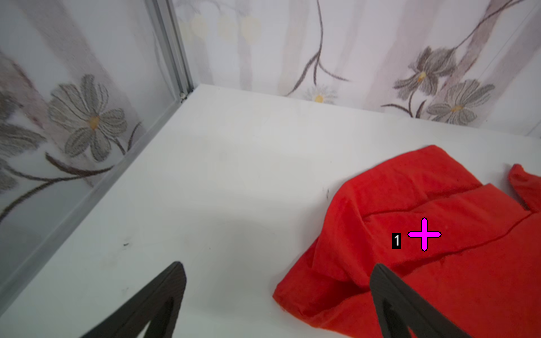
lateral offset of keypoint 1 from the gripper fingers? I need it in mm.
184 right
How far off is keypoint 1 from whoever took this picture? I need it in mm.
229
